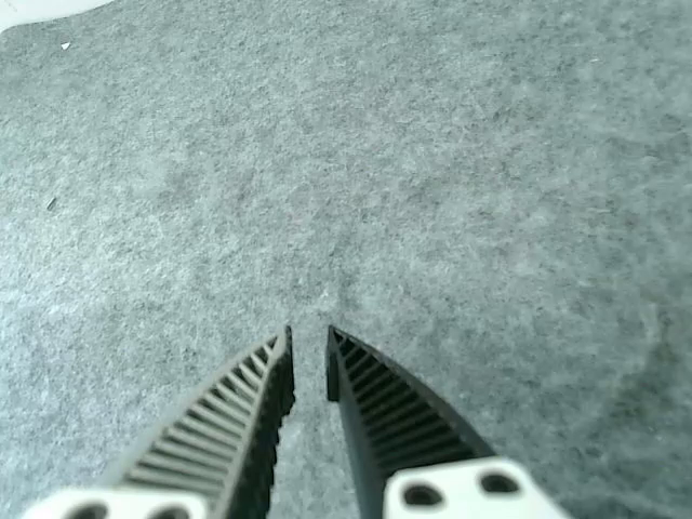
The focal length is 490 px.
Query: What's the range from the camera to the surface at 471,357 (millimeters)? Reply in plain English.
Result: The surface at 471,357 sits about 166 mm away.
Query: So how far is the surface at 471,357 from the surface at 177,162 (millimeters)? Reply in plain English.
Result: Approximately 159 mm.
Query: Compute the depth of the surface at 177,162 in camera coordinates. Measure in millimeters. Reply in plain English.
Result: The camera is 233 mm from the surface at 177,162.
